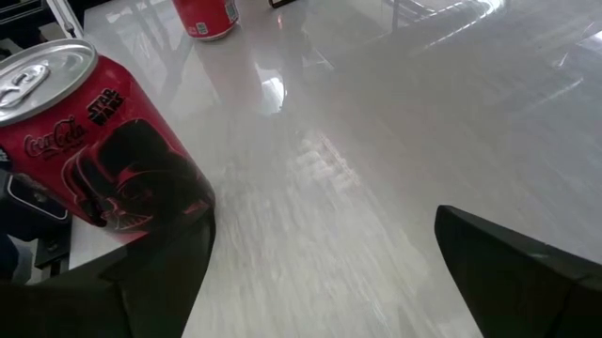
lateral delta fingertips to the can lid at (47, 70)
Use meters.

left 0.112 m

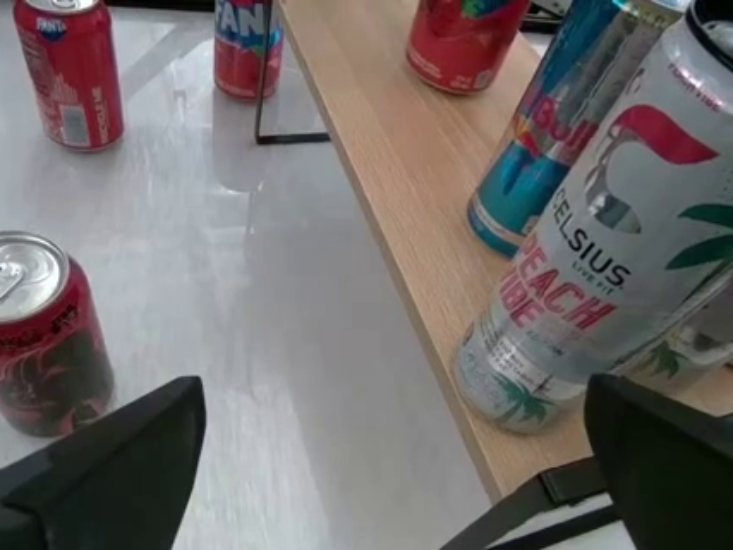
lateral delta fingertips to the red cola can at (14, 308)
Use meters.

left 0.162 m

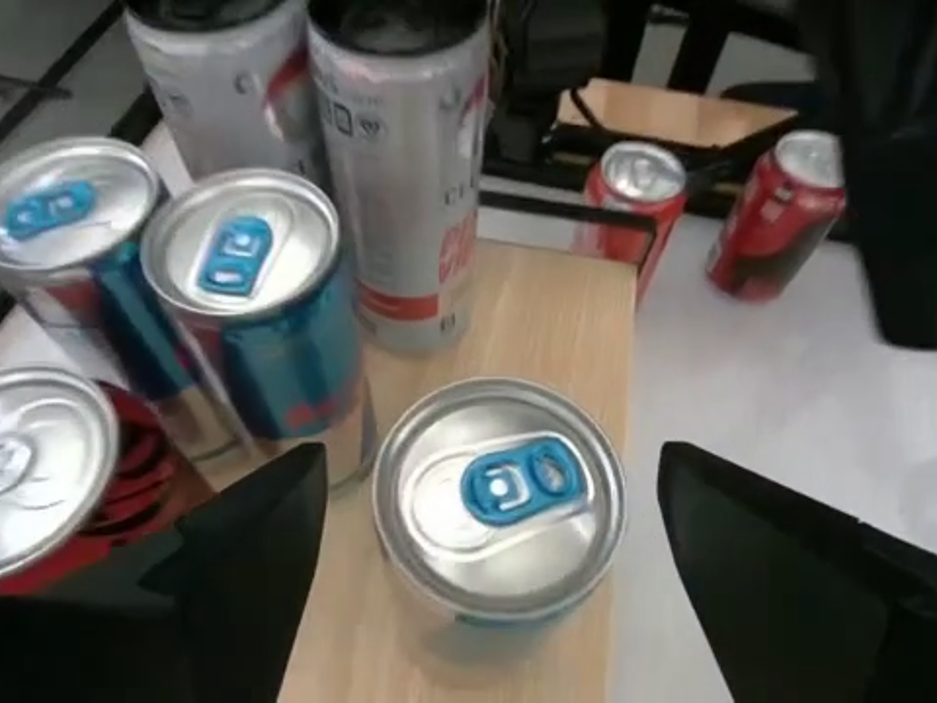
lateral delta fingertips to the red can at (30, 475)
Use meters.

left 0.101 m

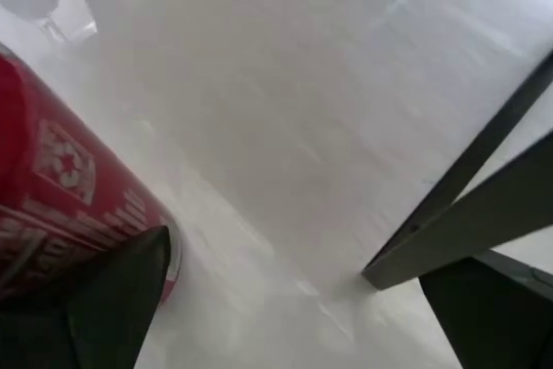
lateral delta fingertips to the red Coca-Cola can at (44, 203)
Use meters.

left 0.054 m

